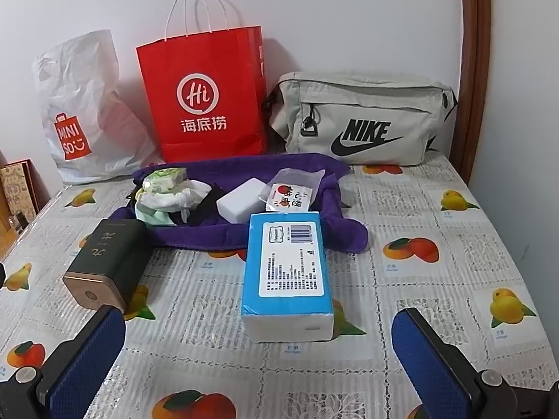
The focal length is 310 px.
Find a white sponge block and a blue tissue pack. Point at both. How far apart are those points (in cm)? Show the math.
White sponge block: at (236, 206), depth: about 46.7 cm
Blue tissue pack: at (284, 298), depth: about 29.7 cm
Difference in the image plane: about 11.2 cm
Depth difference = 46.7 - 29.7 = 17.0 cm
Distance = sqrt(difference in the image plane^2 + depth difference^2) = sqrt(11.2^2 + 17.0^2) = 20.4 cm
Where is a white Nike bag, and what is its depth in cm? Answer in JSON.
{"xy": [358, 119], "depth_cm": 55.0}
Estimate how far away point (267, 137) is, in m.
0.658
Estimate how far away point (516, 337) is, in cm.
26.1
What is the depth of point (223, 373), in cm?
29.4
